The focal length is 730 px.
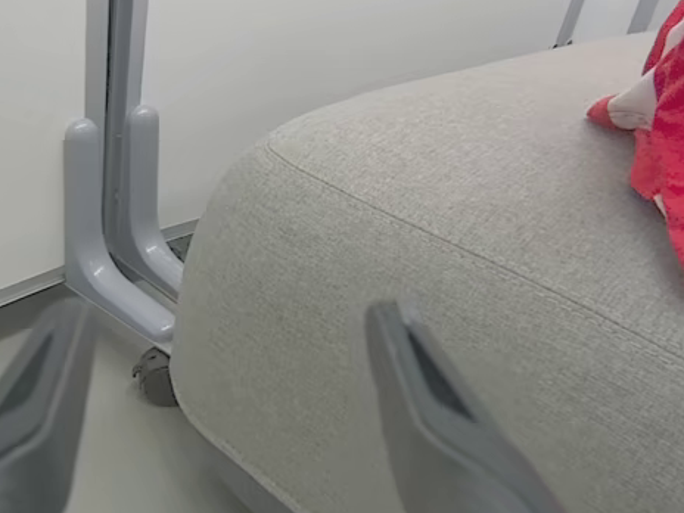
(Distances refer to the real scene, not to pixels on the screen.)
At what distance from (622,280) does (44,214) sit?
1.784ft

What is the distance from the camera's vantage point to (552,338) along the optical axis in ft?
1.162

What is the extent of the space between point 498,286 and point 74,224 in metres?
0.505

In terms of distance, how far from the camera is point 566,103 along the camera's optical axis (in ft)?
1.759

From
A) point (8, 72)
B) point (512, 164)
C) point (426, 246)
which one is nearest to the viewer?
point (426, 246)

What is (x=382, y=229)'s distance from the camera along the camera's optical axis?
40.8 centimetres

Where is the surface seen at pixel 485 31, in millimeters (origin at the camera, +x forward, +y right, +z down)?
(1242, 237, -375)

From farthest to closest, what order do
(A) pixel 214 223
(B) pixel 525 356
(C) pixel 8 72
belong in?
(C) pixel 8 72 > (A) pixel 214 223 > (B) pixel 525 356

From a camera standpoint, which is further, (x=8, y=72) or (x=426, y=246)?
(x=8, y=72)

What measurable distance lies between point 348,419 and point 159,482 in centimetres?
28.2

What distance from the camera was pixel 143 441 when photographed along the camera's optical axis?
0.664 metres

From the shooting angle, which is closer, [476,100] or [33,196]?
[476,100]

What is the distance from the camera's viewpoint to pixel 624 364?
339 mm

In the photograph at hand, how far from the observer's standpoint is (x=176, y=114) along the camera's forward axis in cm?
78.1

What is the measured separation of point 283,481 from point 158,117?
0.444 meters

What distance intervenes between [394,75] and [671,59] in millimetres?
725

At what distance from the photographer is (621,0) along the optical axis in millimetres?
1408

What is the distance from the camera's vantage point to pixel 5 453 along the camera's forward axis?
7.4 centimetres

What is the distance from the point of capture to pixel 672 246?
0.376 m

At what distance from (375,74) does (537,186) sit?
26.47 inches

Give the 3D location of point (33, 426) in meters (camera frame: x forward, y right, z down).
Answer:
(0.079, -0.035, 0.020)

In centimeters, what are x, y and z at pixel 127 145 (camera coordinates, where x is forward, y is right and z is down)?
(73.6, -22.4, -11.7)

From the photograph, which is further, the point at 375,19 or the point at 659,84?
the point at 375,19
